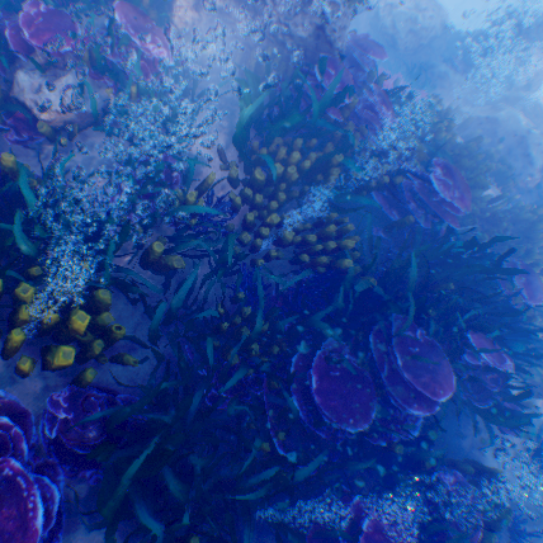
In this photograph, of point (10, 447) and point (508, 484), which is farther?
point (508, 484)

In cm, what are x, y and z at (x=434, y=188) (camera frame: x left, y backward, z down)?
(-236, -637, -123)

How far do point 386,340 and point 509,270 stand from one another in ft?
7.46

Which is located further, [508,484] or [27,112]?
[508,484]

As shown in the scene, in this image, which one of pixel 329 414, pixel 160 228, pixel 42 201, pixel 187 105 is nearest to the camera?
pixel 42 201

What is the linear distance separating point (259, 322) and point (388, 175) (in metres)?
3.81

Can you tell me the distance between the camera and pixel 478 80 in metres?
15.8

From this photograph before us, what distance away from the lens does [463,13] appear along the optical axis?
4120 centimetres

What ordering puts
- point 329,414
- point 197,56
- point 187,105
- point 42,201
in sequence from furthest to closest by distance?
1. point 197,56
2. point 187,105
3. point 329,414
4. point 42,201

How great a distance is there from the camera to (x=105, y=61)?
5.20 metres

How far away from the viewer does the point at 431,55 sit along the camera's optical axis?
16574mm

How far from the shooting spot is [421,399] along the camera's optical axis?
5.47 metres

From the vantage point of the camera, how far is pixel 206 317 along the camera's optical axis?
5310mm

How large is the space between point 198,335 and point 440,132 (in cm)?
656

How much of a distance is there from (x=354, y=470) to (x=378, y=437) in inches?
21.5

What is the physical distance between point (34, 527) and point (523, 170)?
45.7 ft

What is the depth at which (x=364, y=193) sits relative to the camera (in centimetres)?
648

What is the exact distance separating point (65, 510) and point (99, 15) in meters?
6.40

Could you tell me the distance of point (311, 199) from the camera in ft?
20.8

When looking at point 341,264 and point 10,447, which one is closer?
point 10,447

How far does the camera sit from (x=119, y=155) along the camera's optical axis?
5.53 meters

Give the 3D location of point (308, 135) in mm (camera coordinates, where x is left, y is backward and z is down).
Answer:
(-516, -6129, -2019)

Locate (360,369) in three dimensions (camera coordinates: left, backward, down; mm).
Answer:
(-1089, -5311, 1242)
